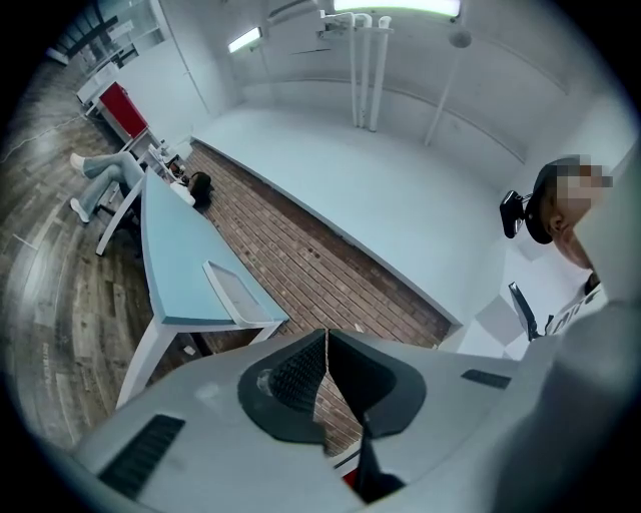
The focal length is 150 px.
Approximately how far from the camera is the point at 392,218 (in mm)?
1034

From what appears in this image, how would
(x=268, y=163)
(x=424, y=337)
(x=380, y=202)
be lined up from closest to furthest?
(x=424, y=337) → (x=380, y=202) → (x=268, y=163)

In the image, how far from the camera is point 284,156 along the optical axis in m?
1.41

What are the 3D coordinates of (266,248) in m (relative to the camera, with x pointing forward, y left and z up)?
(1.190, 0.457, 0.059)

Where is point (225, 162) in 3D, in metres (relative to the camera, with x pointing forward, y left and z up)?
(1.769, 1.406, 1.354)

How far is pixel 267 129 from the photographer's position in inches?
68.51

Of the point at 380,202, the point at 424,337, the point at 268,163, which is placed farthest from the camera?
the point at 268,163

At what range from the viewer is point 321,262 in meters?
1.11

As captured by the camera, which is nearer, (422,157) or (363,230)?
(363,230)

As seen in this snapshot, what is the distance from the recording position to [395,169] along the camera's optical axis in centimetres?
122.3

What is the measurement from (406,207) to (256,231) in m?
1.25

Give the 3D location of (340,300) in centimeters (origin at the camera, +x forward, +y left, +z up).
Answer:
(100.5, -11.5, -29.9)

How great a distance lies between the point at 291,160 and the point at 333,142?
20.37 inches

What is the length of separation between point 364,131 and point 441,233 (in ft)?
4.96

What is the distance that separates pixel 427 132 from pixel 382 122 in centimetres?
60.0

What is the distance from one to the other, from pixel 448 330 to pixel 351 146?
1.89 metres

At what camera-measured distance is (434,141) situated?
1.31 meters

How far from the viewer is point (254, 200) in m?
1.40

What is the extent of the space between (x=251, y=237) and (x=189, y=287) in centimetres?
96.2

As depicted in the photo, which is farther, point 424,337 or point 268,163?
point 268,163

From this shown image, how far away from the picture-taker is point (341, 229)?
1.05m

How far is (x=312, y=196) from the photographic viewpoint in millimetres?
1164

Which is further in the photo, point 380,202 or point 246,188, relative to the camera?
point 246,188
